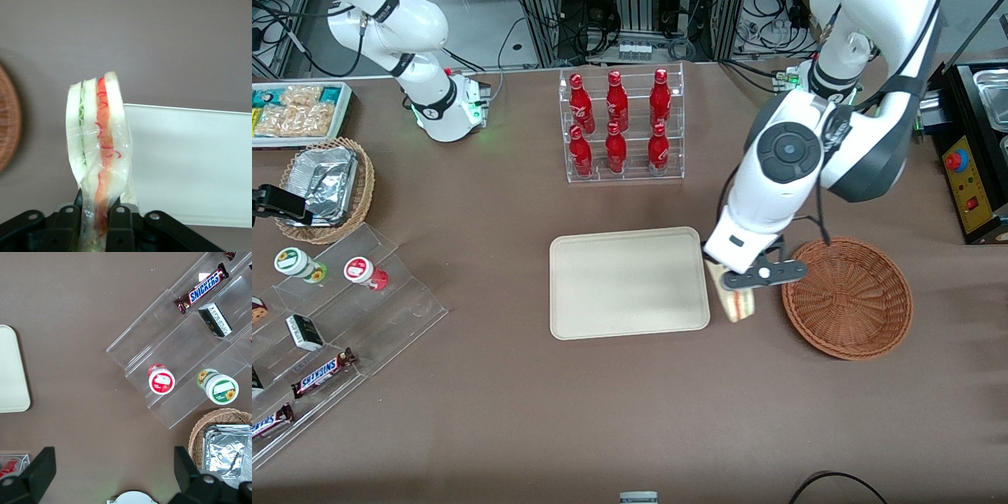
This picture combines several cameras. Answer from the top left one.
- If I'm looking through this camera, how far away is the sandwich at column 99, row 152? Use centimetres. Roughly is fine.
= 14
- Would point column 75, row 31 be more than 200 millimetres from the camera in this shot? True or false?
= True
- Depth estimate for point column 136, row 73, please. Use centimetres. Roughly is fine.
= 42
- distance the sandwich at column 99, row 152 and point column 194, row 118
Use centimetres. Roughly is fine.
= 34
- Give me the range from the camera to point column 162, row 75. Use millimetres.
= 422
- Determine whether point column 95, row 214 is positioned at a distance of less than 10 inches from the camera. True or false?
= True
